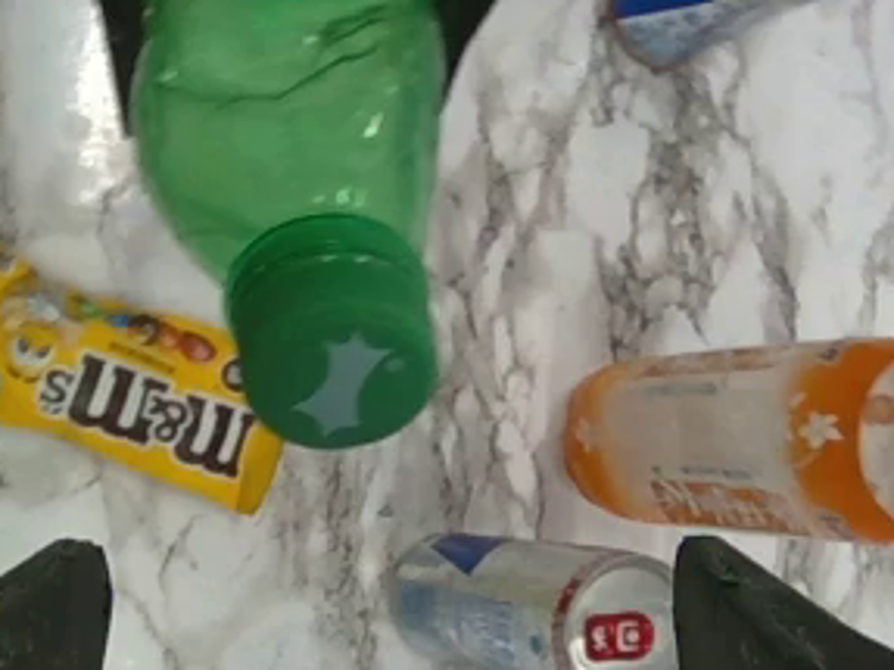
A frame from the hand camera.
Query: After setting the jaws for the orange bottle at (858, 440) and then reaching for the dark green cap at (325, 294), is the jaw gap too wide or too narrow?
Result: Too wide
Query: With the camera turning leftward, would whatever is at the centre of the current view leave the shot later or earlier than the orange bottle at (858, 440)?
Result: Later
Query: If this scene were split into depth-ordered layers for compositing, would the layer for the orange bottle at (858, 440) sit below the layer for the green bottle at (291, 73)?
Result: Yes
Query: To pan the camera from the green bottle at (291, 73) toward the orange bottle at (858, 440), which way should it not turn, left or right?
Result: Left
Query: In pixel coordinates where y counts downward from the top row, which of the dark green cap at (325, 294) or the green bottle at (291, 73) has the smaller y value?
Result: The green bottle
